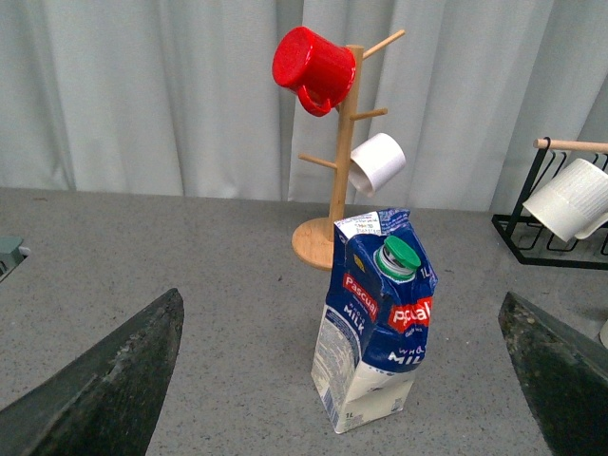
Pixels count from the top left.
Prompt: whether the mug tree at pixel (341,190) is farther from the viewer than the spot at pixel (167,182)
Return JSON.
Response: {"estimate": false}

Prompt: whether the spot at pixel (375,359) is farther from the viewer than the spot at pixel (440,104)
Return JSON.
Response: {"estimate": false}

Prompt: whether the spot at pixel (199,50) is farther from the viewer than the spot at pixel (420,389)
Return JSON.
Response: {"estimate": true}

